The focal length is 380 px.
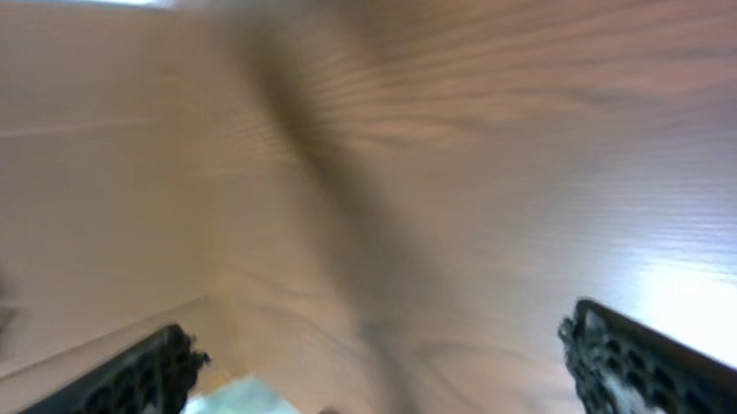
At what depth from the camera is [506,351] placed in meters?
0.30

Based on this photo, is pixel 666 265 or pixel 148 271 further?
pixel 148 271

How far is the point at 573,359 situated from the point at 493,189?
194 mm

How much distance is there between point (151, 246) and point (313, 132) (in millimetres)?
521

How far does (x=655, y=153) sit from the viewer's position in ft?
0.64

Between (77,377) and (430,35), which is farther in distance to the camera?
(77,377)

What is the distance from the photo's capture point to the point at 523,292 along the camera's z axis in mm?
274

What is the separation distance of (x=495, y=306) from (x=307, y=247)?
0.879 ft

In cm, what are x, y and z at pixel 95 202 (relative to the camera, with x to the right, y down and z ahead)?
(-50.5, -0.9, 69.0)

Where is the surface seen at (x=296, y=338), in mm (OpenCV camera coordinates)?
(-113, 207, 595)

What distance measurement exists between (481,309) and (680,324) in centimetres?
13.0

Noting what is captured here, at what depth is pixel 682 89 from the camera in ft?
0.60

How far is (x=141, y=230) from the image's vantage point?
738 mm

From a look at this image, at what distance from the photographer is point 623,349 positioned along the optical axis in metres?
0.07

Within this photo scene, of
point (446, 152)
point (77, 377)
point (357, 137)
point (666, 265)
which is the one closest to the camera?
point (666, 265)

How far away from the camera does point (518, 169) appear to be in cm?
25.4

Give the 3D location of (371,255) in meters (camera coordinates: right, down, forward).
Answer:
(0.003, 0.051, 0.397)

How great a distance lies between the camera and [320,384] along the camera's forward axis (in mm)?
576

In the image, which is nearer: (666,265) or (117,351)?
(666,265)

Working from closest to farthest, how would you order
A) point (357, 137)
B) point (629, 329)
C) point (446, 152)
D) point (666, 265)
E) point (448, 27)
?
point (629, 329), point (666, 265), point (448, 27), point (446, 152), point (357, 137)

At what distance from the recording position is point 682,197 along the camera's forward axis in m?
0.19

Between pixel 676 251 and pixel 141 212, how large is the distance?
0.81 meters

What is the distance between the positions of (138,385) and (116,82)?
0.83 meters
